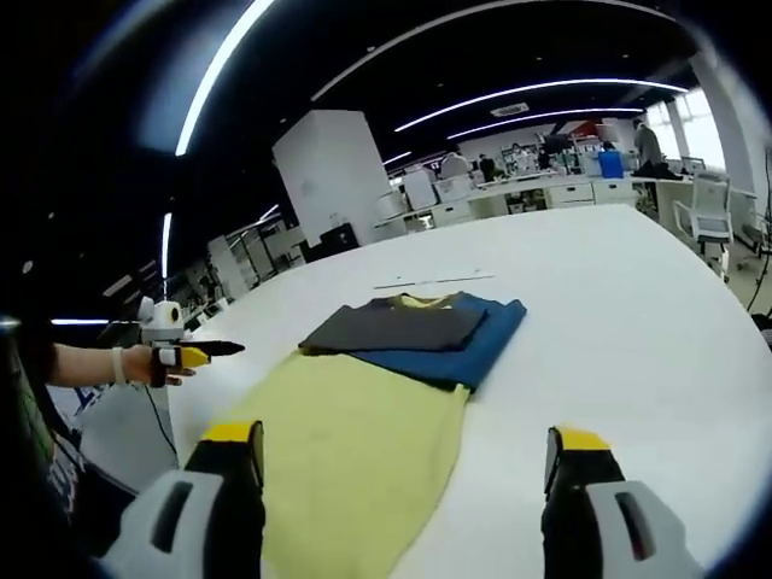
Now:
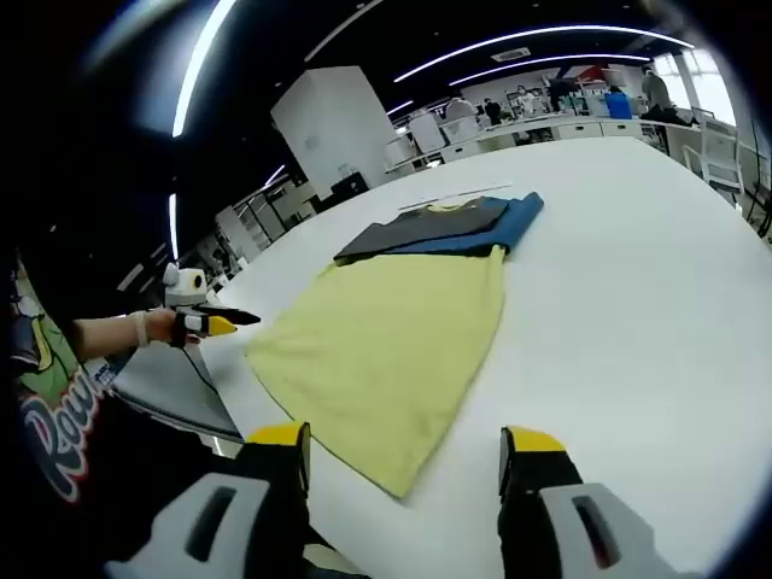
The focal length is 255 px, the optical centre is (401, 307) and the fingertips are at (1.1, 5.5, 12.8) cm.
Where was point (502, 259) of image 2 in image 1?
[465, 401]
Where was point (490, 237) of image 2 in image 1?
[457, 364]
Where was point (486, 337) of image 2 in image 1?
[428, 507]
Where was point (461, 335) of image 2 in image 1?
[403, 498]
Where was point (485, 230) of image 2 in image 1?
[455, 350]
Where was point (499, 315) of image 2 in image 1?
[448, 478]
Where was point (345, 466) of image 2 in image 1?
out of view
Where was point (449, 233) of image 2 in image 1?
[416, 345]
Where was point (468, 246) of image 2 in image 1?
[431, 375]
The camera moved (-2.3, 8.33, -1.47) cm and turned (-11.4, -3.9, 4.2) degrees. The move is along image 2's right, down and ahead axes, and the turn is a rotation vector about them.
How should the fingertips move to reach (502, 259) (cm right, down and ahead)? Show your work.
Same point in image 1: (465, 401)
Lens distortion: too large to triangulate
Depth ≈ 23.5 cm
Right of the camera ≈ 10.0 cm
Down from the camera ≈ -4.8 cm
From the fingertips = (right, down, depth) − fingertips = (10.0, -4.8, 23.5) − (1.1, 5.5, 12.8) = (8.9, -10.3, 10.7) cm
If I closed now, would that point be between the fingertips? no
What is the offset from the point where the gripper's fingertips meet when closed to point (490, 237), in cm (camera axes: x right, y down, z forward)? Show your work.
Same point in image 1: (457, 364)
Lens distortion: too large to triangulate
Depth ≈ 26.1 cm
Right of the camera ≈ 9.8 cm
Down from the camera ≈ -7.8 cm
From the fingertips = (right, down, depth) − fingertips = (9.8, -7.8, 26.1) − (1.1, 5.5, 12.8) = (8.7, -13.3, 13.3) cm
If I closed now, would that point be between the fingertips? no
